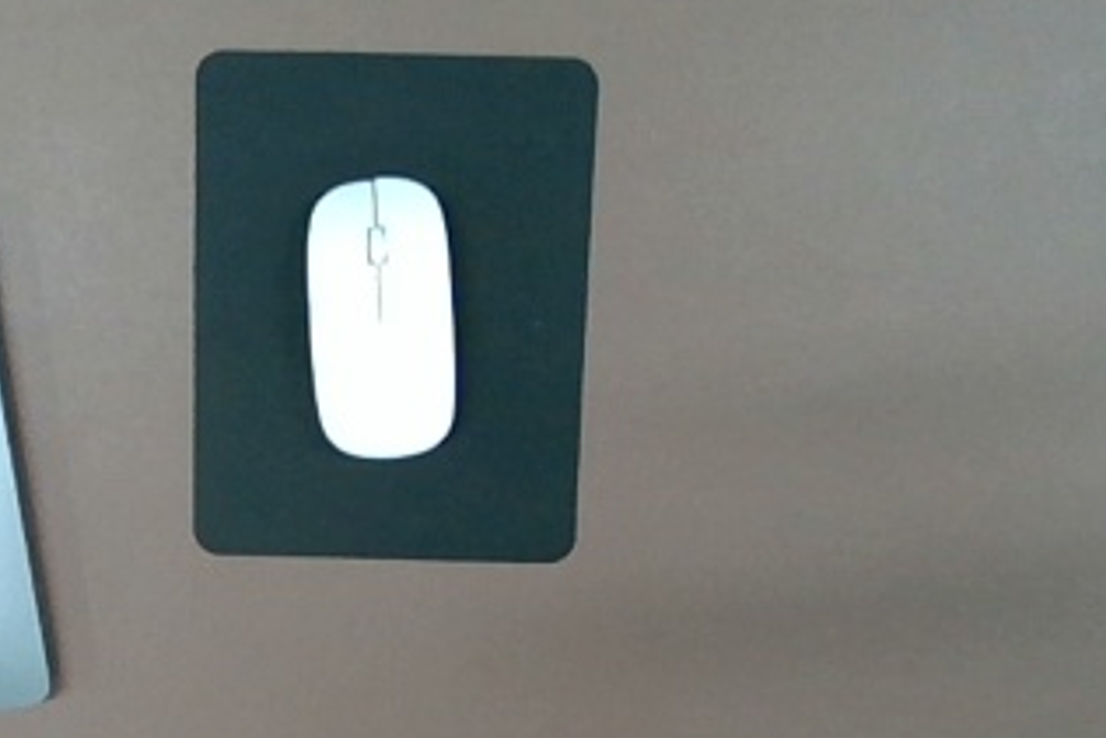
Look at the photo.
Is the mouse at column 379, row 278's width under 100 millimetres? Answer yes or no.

yes

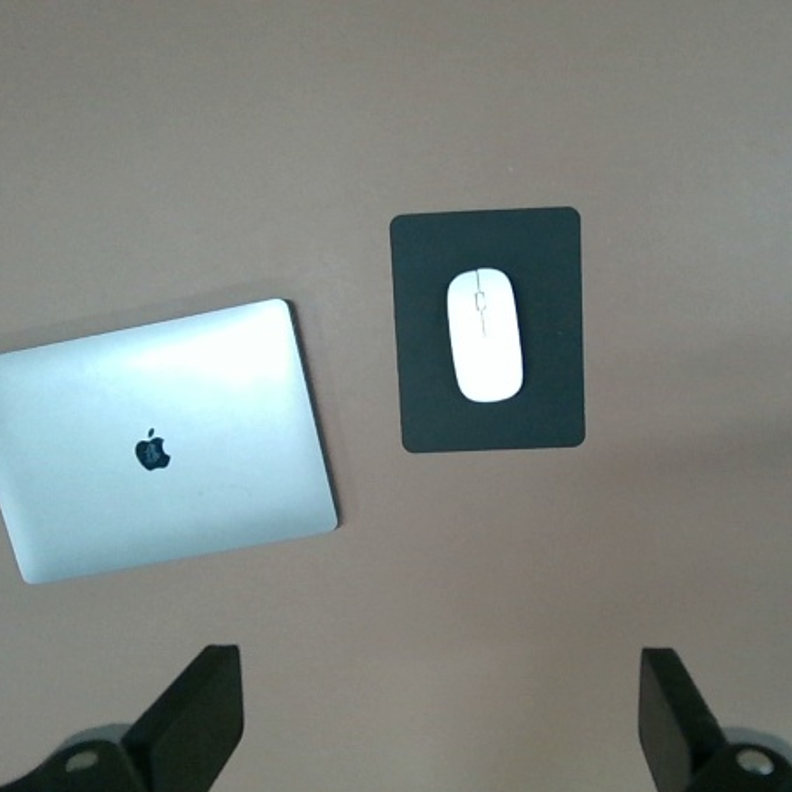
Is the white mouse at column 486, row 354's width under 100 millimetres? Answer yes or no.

yes

